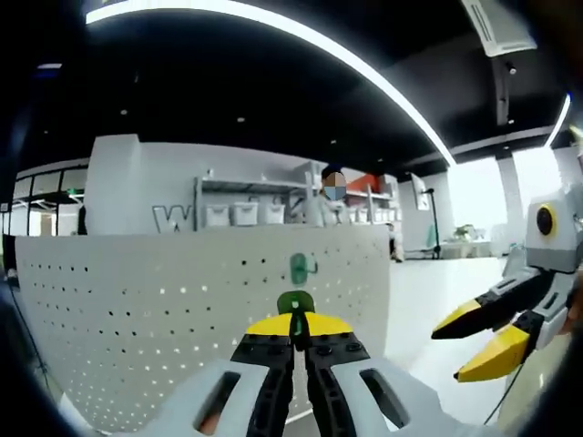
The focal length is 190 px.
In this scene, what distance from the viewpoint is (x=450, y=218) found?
12.115 feet

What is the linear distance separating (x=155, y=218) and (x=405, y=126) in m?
4.229

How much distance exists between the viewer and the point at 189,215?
2.382 metres

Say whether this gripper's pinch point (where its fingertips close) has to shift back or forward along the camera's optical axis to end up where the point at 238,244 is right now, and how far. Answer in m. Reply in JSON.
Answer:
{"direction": "forward", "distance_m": 0.098}

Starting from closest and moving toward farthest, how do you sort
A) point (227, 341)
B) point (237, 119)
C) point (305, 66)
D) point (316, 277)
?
point (227, 341), point (316, 277), point (305, 66), point (237, 119)

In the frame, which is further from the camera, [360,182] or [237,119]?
[360,182]

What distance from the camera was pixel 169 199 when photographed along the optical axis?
2238 mm

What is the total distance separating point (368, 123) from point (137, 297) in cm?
334.0

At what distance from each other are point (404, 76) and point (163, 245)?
2.937 meters

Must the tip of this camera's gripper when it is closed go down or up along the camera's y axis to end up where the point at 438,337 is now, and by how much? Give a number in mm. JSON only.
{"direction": "down", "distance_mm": 38}

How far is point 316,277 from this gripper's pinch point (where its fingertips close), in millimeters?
161

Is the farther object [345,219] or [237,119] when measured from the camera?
[237,119]

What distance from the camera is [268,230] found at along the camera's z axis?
0.803 ft

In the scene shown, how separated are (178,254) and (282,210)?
2.295m

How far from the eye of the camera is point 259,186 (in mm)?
2546

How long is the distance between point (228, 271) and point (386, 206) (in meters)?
4.494

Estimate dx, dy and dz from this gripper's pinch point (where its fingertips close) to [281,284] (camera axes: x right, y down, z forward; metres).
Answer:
(-0.016, 0.031, 0.122)

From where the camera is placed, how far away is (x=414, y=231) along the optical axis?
417.6cm

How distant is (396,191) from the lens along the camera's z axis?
447.4 centimetres

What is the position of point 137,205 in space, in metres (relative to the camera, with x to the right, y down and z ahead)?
(-2.115, -0.238, 1.954)

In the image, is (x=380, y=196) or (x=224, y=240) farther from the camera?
(x=380, y=196)

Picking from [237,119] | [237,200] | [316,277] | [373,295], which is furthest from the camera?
[237,200]

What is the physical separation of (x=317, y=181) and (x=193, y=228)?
6.275 feet

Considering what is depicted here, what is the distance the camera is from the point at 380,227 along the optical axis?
1.246 feet

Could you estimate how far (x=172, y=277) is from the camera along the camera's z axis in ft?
0.579

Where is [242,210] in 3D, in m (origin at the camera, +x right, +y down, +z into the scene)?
(-0.585, -0.138, 2.119)

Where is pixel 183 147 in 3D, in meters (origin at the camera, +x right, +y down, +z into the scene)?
(-1.636, -1.104, 2.356)
